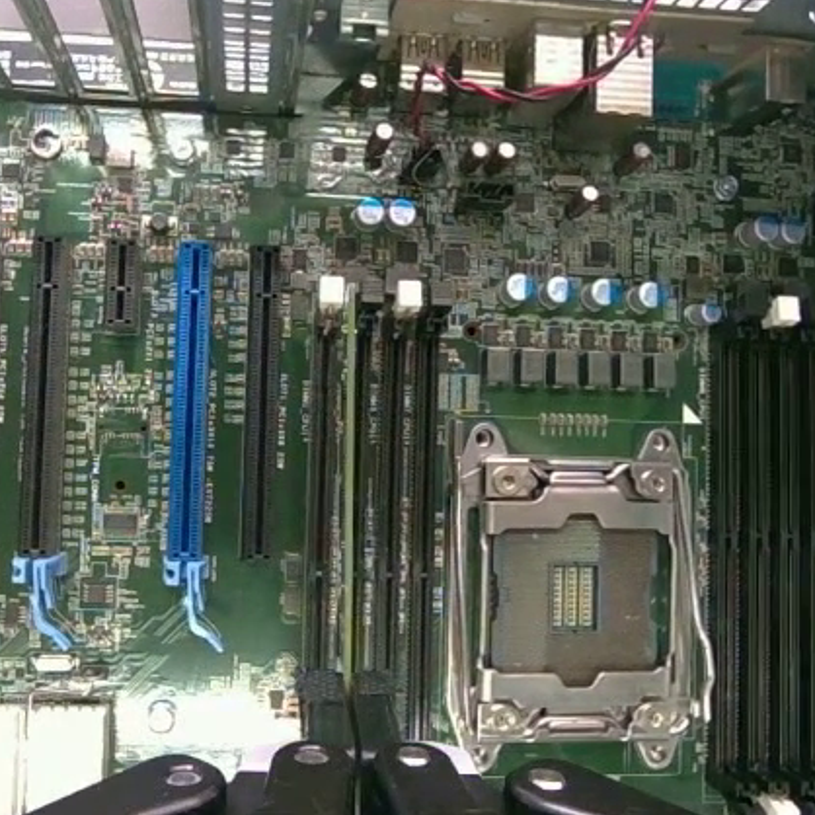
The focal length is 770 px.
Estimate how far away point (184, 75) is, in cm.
21.2
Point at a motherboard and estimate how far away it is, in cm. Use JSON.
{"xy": [195, 410], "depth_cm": 21.8}
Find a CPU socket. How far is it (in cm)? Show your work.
Location: (576, 638)
Edges: (579, 459), (579, 737)
Size in pixels = 737 - 459 = 278 px
Actual size ~ 8.3 cm
Distance = focal length * actual size / size in pixels = 770 * 8.3 / 278 = 23.0 cm
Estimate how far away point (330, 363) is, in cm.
22.8
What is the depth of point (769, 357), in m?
0.238
